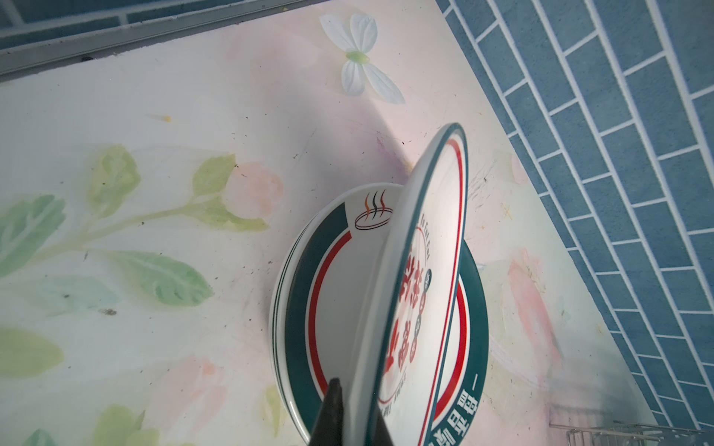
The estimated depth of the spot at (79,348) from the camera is 13.0 cm.
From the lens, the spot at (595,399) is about 42.1 cm away.
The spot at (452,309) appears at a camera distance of 21.0 cm.
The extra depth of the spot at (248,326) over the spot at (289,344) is 2.4 cm.
